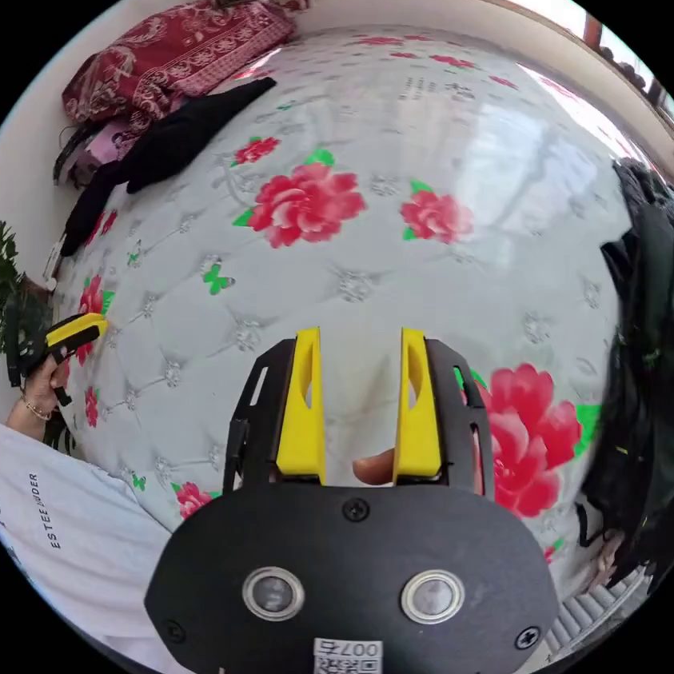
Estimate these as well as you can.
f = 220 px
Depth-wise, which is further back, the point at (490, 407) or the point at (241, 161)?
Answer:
point at (241, 161)
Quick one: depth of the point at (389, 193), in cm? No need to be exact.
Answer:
21
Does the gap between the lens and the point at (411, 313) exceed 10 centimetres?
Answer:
yes
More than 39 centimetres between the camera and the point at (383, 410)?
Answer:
no
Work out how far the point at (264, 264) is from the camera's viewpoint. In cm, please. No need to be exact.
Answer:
22
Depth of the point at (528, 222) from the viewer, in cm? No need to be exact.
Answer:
18
